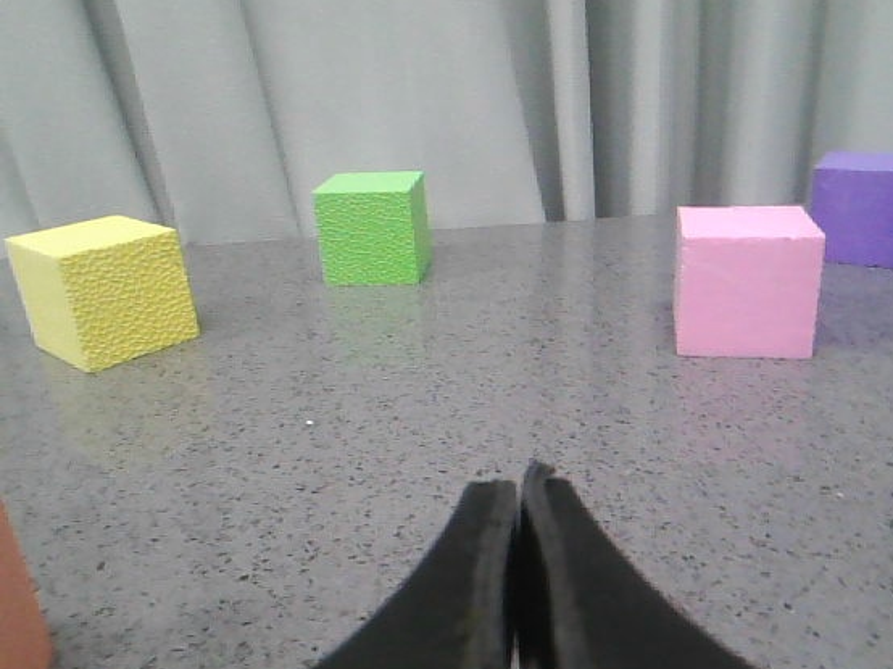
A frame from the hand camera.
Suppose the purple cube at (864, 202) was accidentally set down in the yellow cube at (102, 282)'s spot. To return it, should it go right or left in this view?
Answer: right
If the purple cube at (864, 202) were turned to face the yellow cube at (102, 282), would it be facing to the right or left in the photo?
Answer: left
